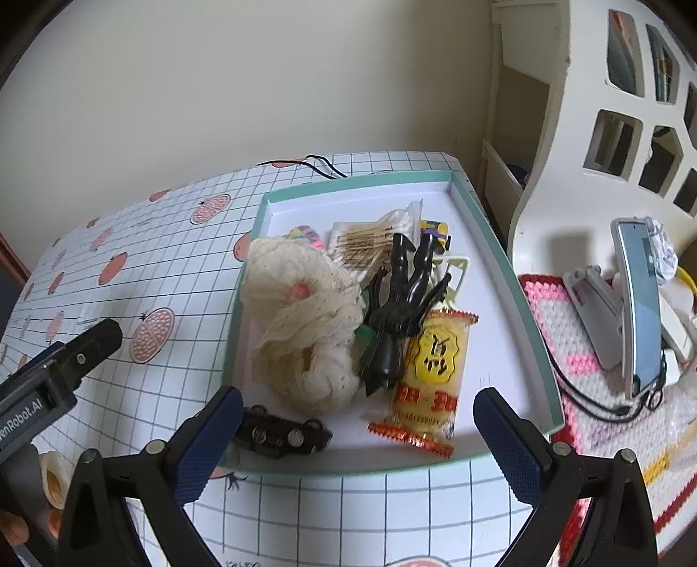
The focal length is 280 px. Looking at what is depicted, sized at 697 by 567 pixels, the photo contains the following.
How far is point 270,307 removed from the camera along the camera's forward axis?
169 millimetres

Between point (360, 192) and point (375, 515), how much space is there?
1.051ft

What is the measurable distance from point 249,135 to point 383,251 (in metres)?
0.419

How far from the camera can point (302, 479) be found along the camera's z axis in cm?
15.4

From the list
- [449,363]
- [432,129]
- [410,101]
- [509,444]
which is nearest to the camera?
[509,444]

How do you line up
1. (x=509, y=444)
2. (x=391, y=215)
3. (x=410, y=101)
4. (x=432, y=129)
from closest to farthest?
(x=509, y=444) < (x=391, y=215) < (x=410, y=101) < (x=432, y=129)

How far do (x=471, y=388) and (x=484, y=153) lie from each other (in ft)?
1.453

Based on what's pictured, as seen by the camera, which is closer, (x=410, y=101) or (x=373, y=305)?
(x=373, y=305)

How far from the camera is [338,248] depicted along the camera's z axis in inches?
9.20

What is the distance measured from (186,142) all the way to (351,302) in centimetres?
53.3

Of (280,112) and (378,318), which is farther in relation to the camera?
(280,112)

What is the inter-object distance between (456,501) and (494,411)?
0.111m

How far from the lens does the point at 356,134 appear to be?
46.0 centimetres

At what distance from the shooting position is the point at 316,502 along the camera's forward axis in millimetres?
142

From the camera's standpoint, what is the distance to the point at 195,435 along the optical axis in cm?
6.7

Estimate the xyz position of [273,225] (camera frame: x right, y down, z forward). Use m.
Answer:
(-0.089, -0.069, 0.319)

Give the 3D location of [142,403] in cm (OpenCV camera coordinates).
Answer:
(-20.1, 11.0, 19.6)

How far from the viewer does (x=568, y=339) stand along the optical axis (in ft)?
0.652

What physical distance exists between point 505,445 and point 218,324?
0.249 metres

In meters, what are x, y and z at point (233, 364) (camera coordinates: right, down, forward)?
(-0.088, 0.060, 0.194)

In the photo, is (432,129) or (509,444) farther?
(432,129)

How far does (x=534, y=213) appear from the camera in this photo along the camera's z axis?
22.4cm

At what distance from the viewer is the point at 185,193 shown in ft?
1.433
